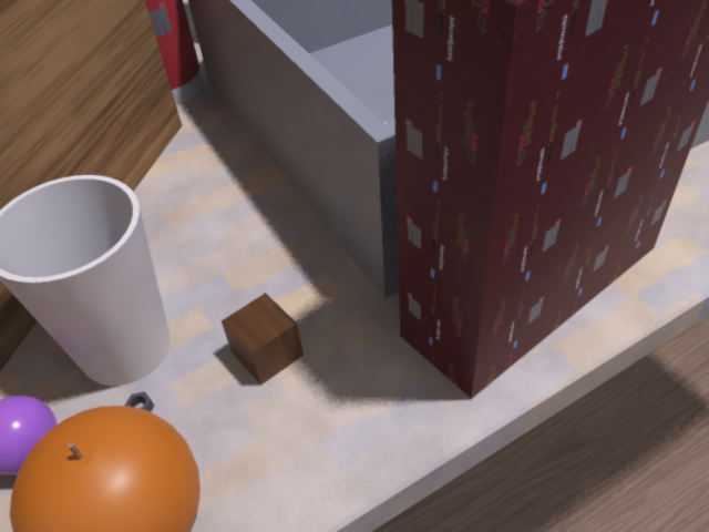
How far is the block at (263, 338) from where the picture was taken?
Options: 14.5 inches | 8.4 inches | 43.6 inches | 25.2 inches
14.5 inches
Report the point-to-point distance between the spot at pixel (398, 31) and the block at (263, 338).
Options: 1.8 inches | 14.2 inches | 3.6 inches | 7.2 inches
7.2 inches
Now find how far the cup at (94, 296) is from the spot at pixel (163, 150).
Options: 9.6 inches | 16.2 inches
9.6 inches
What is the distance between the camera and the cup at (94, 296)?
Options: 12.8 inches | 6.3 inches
12.8 inches
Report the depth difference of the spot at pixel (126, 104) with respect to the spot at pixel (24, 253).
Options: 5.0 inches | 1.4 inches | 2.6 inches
5.0 inches
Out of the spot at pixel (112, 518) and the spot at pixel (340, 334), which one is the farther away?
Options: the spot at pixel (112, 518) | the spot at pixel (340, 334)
the spot at pixel (340, 334)
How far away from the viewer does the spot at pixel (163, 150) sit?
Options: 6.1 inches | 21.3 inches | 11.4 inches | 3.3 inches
21.3 inches
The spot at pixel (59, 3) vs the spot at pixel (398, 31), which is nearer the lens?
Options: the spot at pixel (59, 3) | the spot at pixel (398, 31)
the spot at pixel (398, 31)
